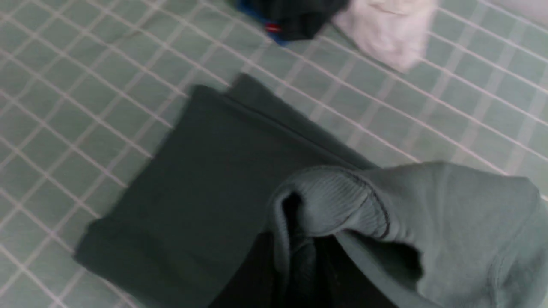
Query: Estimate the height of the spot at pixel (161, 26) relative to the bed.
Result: Its height is 0.0 centimetres.
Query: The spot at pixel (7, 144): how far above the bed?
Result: Its height is 0.0 centimetres.
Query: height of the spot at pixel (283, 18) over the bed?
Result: Its height is 1.9 centimetres.
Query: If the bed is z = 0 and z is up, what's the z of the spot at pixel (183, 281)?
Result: Its height is 2.0 centimetres.
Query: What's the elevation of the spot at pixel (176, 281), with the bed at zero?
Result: Its height is 1.9 centimetres.
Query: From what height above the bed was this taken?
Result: It's 36.4 centimetres up.
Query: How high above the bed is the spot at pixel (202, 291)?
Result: Its height is 2.2 centimetres.
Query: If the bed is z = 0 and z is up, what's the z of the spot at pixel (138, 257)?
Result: Its height is 1.6 centimetres.
